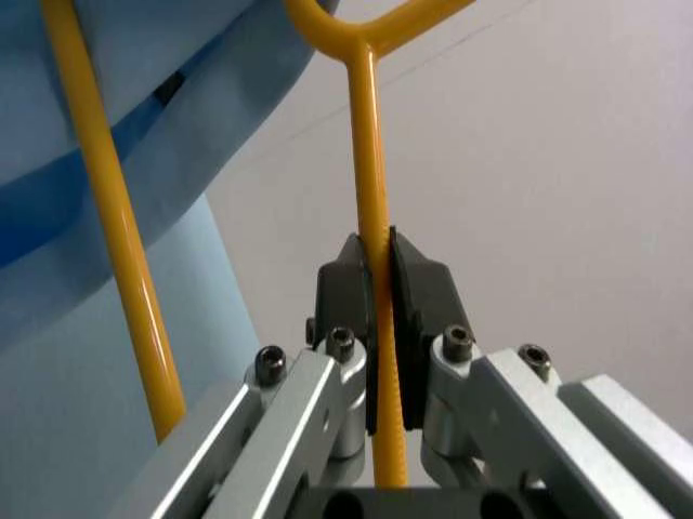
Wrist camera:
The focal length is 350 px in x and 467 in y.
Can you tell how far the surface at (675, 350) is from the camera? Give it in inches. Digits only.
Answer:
25.5
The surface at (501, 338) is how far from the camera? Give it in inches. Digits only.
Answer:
23.7
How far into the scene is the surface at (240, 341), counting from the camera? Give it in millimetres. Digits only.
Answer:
492
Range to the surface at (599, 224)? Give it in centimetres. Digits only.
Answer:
65.7
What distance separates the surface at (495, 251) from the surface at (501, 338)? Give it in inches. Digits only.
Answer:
4.6
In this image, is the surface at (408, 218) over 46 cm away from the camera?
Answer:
yes
